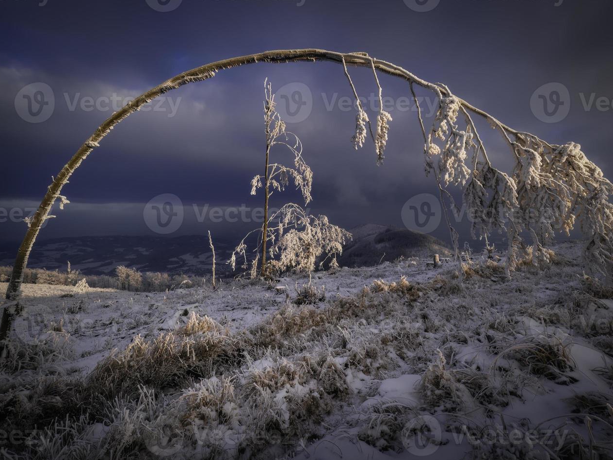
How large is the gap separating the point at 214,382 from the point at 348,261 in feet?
156

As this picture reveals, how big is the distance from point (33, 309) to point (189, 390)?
9.18 metres

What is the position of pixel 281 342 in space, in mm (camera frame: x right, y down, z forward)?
(-431, 2130, 4711)

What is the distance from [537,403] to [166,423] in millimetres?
3553

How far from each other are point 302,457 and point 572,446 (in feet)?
6.60

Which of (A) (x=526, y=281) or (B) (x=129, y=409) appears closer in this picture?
(B) (x=129, y=409)

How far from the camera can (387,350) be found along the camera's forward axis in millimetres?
3641

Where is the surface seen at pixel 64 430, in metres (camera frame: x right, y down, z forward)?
(-2.47, 2.08, 2.78)

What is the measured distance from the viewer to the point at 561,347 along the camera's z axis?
251 centimetres

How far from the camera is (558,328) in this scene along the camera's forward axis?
3191 millimetres

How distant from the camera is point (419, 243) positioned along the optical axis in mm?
46864

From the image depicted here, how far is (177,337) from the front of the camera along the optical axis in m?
4.91

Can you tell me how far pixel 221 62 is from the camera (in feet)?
11.0

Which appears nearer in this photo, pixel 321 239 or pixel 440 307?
pixel 440 307

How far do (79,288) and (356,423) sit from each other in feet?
53.6

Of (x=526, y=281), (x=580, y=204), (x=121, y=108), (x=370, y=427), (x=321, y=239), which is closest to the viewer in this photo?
(x=370, y=427)

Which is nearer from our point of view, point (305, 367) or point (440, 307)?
point (305, 367)

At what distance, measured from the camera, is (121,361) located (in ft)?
12.8

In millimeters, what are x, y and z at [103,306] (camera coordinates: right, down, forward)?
(-6772, 2609, 8961)

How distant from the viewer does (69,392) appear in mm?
3331

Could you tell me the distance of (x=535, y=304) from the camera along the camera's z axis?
467 cm

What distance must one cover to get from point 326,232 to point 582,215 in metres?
8.98

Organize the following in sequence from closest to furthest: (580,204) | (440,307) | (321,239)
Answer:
(580,204) < (440,307) < (321,239)
